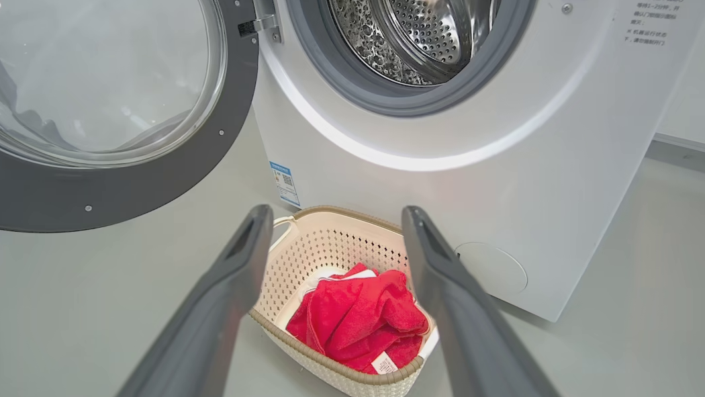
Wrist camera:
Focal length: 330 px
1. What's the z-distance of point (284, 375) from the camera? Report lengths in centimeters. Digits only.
47.8
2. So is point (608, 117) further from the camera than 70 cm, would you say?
No.
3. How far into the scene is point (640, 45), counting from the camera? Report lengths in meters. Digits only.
0.262
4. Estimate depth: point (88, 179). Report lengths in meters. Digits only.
0.347
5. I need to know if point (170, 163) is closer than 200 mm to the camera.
No.
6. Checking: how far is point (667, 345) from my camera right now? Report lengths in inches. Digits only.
19.2
